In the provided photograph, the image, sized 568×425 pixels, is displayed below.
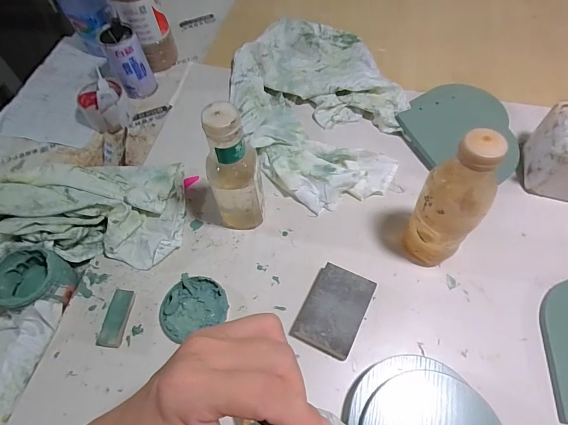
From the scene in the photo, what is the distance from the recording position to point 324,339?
1.414ft

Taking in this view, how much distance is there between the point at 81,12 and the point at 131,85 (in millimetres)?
177

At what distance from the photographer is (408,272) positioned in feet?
1.613

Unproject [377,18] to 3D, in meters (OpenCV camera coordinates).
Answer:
(0.202, -0.417, 0.786)

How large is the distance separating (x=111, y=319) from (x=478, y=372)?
1.464ft

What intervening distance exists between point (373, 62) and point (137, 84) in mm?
448

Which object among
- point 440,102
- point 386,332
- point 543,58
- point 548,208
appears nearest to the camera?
point 386,332

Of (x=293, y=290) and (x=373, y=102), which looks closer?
(x=293, y=290)

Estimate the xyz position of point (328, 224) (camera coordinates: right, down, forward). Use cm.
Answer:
(6.4, 1.7, 53.3)

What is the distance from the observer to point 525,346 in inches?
17.23

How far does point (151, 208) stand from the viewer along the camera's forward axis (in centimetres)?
52.2

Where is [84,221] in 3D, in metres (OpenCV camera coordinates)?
(-0.272, 0.013, 0.500)

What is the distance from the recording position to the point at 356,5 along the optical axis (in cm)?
82.6

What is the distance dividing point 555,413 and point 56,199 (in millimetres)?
641

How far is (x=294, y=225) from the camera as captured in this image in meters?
0.533

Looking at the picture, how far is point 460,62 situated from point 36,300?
812 mm

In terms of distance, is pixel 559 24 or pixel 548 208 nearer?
pixel 548 208

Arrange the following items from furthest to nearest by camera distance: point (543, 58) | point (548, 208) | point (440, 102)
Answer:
point (543, 58) > point (440, 102) > point (548, 208)

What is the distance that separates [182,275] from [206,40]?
55.3 cm

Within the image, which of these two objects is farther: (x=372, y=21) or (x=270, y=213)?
(x=372, y=21)

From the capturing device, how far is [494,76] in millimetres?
702

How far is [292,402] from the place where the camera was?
6.87 inches

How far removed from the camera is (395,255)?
1.659 feet
